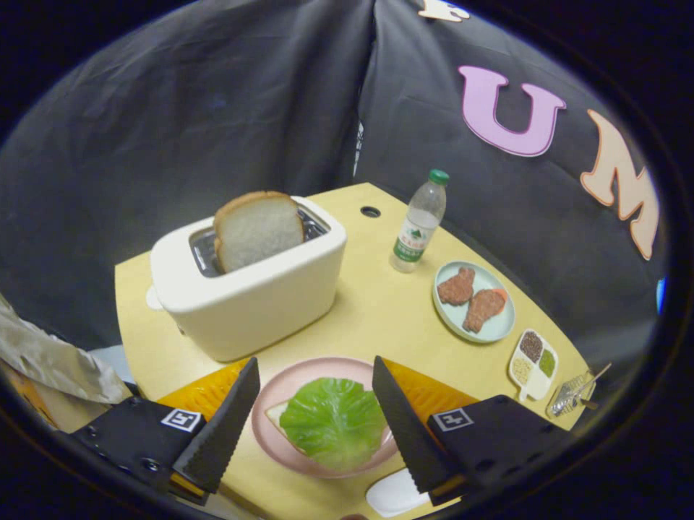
Input: Point to the toaster.
Output: x=250, y=296
Input: Where in the image do you see a slice, and how far from the camera (in cm)?
Output: x=258, y=230, 22.4 centimetres
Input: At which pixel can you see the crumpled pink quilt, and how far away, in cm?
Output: I can't tell, because I don't see any crumpled pink quilt.
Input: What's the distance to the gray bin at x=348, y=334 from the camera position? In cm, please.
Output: No gray bin in view, so I can't say.
Input: In this picture, how far from the camera is point x=162, y=141? In cm, please.
Output: around 38.6 centimetres
